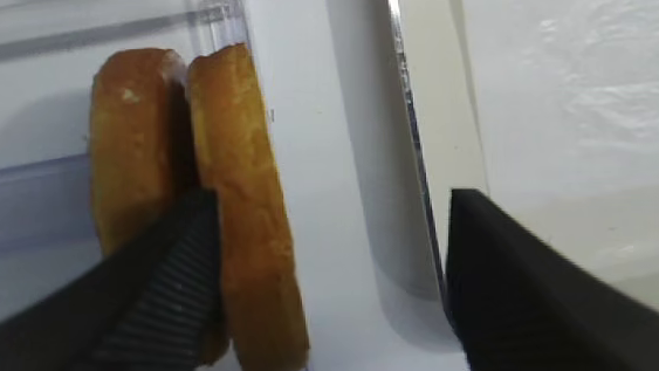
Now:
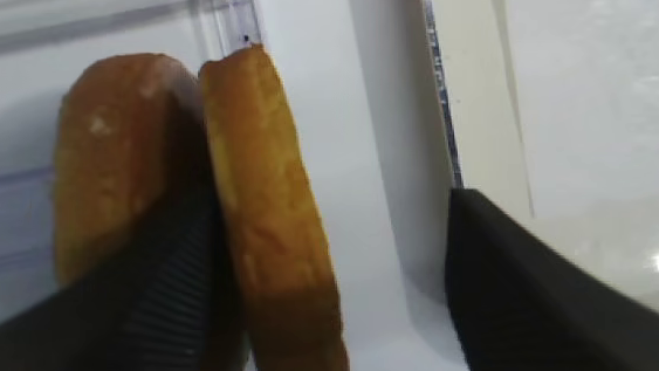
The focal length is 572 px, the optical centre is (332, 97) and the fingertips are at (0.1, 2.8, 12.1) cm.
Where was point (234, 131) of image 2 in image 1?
[212, 106]
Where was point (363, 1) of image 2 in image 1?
[340, 17]
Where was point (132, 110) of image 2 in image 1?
[155, 84]
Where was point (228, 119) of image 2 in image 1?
[208, 98]
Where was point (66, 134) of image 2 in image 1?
[101, 102]
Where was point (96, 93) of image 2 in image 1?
[123, 71]
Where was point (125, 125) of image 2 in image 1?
[150, 95]
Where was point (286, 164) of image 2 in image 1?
[252, 132]
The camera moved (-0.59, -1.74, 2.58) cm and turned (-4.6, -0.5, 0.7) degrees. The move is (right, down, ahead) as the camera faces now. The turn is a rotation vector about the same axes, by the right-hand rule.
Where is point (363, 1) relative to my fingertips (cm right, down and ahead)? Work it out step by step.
Match in image 1: (340, 17)
Lens distortion: small
With the camera's turn undone = (340, 17) rotated by (4.6, 0.5, -0.7) degrees = (344, -31)
Shift in y = -31 − 1 = -32 px
Pixels from centre = -31 − 97 = -128 px
Depth = (focal length × move down − pixels from centre × move ahead) / shift = (572 × (-1.74) − (-128) × 2.58) / (-32) = (-995.28 − (-330.24)) / (-32) = -665.04 / (-32) = 20.8 cm
Right of the camera = (x − centre x) × depth / focal length = (363 − 332) × 20.8 / 572 = 1.1 cm
Down from the camera = (y − centre y) × depth / focal length = (1 − 97) × 20.8 / 572 = -3.5 cm
Offset = (right, down, depth) − fingertips = (1.1, -3.5, 20.8) − (0.1, 2.8, 12.1) = (1.0, -6.3, 8.7) cm
Would closing now pinch that exact spot? no
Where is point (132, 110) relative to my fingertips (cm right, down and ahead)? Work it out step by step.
Match in image 1: (155, 84)
Lens distortion: small
With the camera's turn undone = (155, 84) rotated by (4.6, 0.5, -0.7) degrees = (159, 40)
Shift in y = 40 − 110 = -70 px
Pixels from centre = 40 − 97 = -57 px
Depth = (focal length × move down − pixels from centre × move ahead) / shift = (572 × (-1.74) − (-57) × 2.58) / (-70) = (-995.28 − (-147.06)) / (-70) = -848.22 / (-70) = 12.1 cm
Right of the camera = (x − centre x) × depth / focal length = (132 − 332) × 12.1 / 572 = -4.2 cm
Down from the camera = (y − centre y) × depth / focal length = (110 − 97) × 12.1 / 572 = 0.3 cm
Offset = (right, down, depth) − fingertips = (-4.2, 0.3, 12.1) − (0.1, 2.8, 12.1) = (-4.3, -2.5, 0.0) cm
Would closing now pinch that exact spot? no
